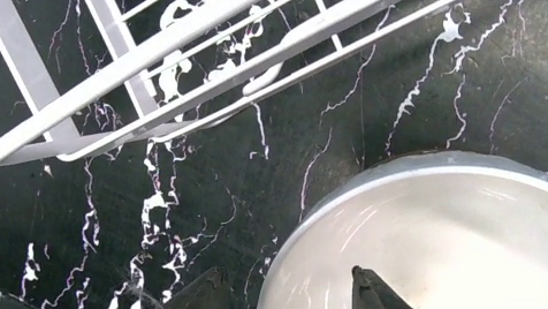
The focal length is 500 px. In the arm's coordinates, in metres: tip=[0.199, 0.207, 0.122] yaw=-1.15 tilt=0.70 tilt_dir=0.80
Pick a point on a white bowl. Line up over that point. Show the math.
White bowl: pixel (510, 303)
Spot straight below the gripper: (299, 266)
Gap right in the picture ≈ 0.069 m
Gap up in the picture ≈ -0.022 m
Picture right, in the arm's axes = (cos(yaw), sin(yaw)) = (cos(-1.15), sin(-1.15)) = (0.408, -0.913)
Picture up, in the arm's axes = (-sin(yaw), cos(yaw)) = (0.913, 0.408)
Move = gap right × picture right + gap up × picture up = 0.069 × (0.408, -0.913) + (-0.022) × (0.913, 0.408) = (0.008, -0.072) m
New position = tip + move = (0.199, 0.207) + (0.008, -0.072) = (0.207, 0.135) m
Distance to move = √(0.008² + (-0.072)²) = 0.072 m
Lined up before the move (within 0.02 m)? 0.072 ≥ 0.02, so no
